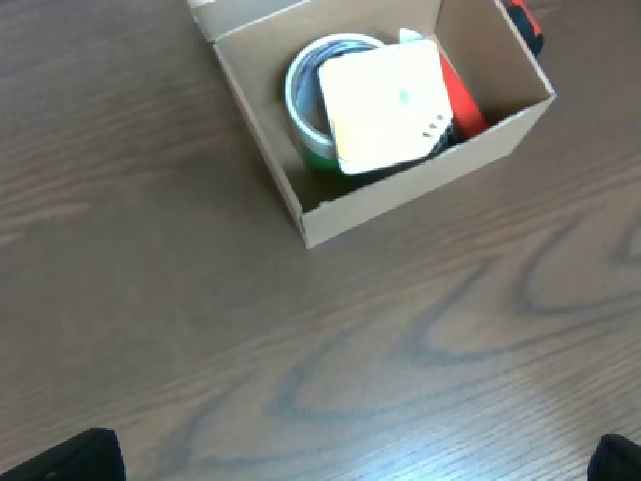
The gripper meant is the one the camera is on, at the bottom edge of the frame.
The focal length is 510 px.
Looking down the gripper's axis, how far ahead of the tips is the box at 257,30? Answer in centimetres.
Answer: 31.7 centimetres.
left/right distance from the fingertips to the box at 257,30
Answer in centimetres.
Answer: 6.5 centimetres left.
